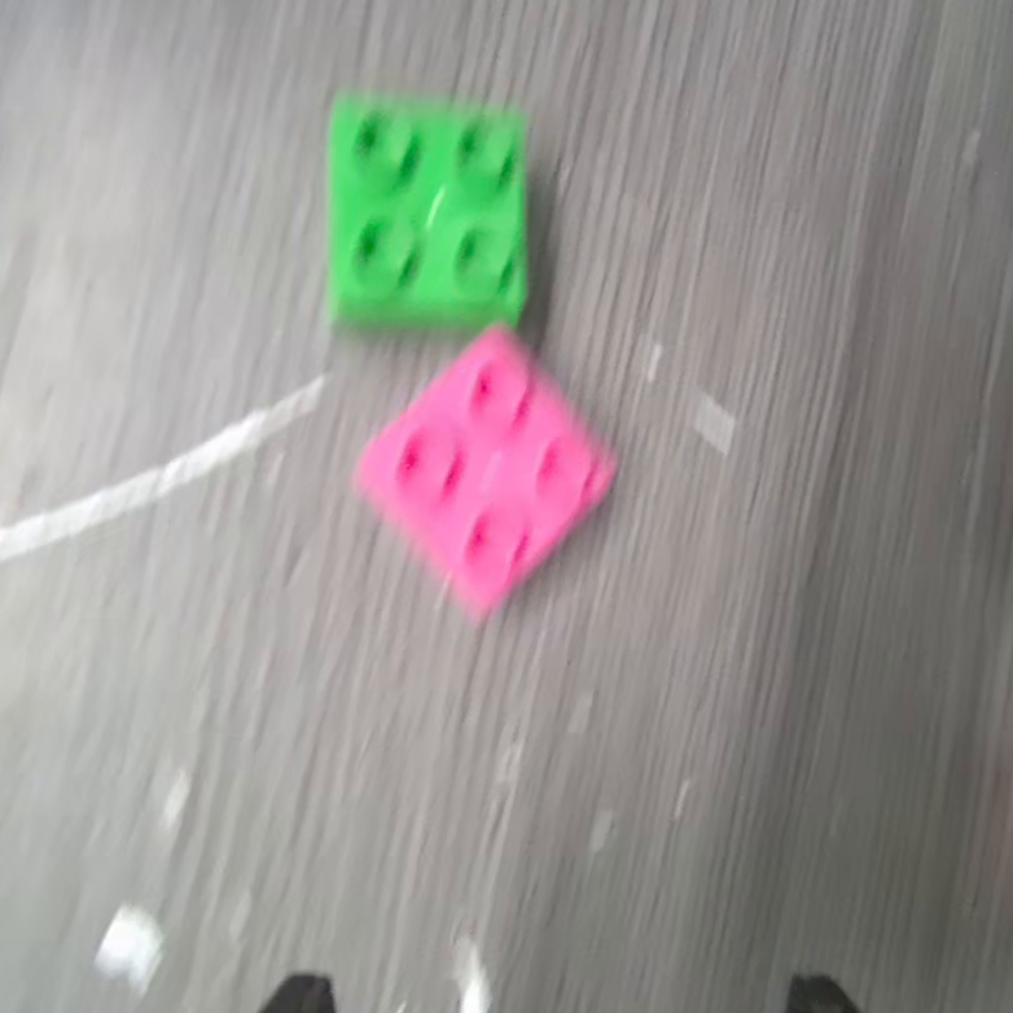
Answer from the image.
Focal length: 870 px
Query: In the actual world, the pink brick located at (483, 473) is how far from the square green brick located at (432, 171)? Report lengths in millimetres. Format: JSON
Result: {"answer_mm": 47}
Query: Tell me the width of the square green brick located at (432, 171) in the real world. Report lengths in millimetres. Format: JSON
Result: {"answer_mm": 31}
Query: For the pink brick located at (483, 473), is its width over 50 mm? Format: JSON
Result: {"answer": false}
